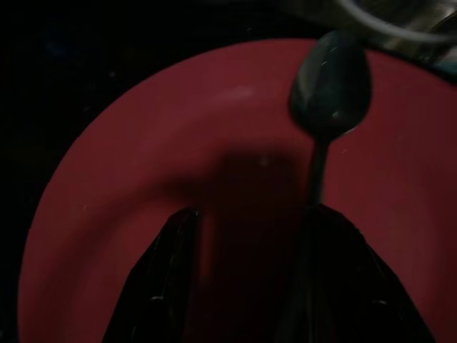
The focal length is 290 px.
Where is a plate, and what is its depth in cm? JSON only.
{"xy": [203, 135], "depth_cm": 15.9}
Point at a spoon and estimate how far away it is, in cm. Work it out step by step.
Location: (330, 96)
Endpoints: (290, 99), (349, 130)
Size in the image = √((349 - 290)² + (130 - 99)²) = 67 px
Physical size ≈ 3.5 cm
Distance from the camera = focal length · physical size / size in the image = 290 · 3.5 / 67 = 15.1 cm
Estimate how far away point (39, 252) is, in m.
0.127
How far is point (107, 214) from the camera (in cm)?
14.0
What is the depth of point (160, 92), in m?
0.165
